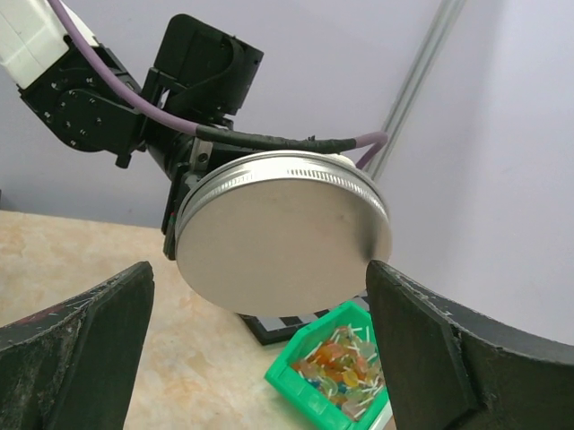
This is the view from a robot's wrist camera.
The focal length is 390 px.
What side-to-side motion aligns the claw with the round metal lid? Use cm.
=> It comes to 0.8 cm to the right.
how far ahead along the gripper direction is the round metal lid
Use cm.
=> Still 0.7 cm.
